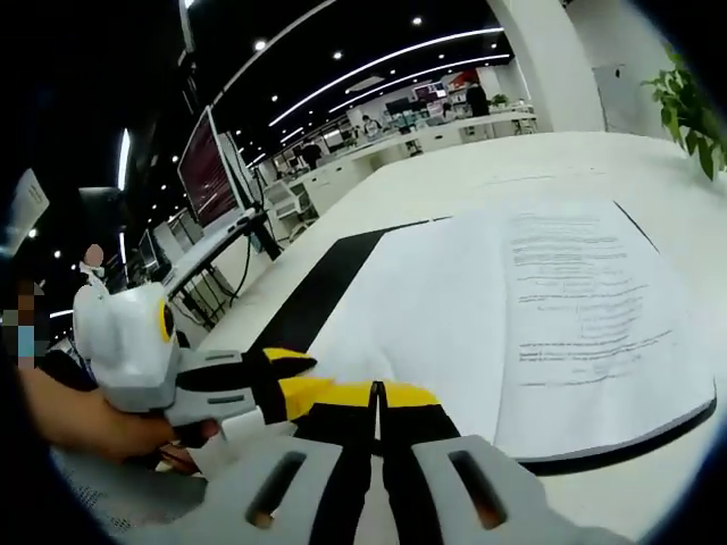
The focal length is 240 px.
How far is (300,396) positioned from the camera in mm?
152

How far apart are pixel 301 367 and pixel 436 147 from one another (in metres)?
2.33

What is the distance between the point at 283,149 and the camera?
516.0cm

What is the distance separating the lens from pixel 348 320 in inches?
9.62

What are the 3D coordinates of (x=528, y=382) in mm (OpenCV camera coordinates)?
(93, 62, 111)

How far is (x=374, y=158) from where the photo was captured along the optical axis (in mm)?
2951

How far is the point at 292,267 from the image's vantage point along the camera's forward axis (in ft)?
1.46

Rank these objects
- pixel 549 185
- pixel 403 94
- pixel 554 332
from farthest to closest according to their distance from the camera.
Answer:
pixel 403 94 > pixel 549 185 > pixel 554 332

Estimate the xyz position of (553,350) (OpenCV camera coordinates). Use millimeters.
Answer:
(117, 46, 117)

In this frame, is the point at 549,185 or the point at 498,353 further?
the point at 549,185

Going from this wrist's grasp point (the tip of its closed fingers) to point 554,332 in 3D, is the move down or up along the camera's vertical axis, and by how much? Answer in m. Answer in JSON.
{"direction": "up", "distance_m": 0.025}

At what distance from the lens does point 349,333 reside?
0.744 feet

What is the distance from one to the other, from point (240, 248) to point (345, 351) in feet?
6.56

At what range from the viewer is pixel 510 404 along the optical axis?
107 millimetres

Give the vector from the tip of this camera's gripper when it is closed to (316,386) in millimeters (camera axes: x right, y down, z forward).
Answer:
(-46, 19, 38)

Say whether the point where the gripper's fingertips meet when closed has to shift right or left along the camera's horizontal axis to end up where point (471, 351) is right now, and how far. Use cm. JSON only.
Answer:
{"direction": "right", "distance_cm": 6.4}

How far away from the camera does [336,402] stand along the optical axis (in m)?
0.08

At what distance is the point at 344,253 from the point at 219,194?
31.0 centimetres

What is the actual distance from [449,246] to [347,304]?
0.449ft

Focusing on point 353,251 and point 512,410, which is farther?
point 353,251

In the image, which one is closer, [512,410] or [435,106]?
[512,410]

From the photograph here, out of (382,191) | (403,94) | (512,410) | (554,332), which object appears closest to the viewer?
(512,410)

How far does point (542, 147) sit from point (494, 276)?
637 millimetres

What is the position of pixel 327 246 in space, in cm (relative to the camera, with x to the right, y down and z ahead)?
(-8.6, -6.0, 45.0)

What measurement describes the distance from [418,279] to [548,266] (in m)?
0.13

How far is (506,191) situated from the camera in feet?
1.14

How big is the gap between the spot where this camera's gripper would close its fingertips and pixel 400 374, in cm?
4.1
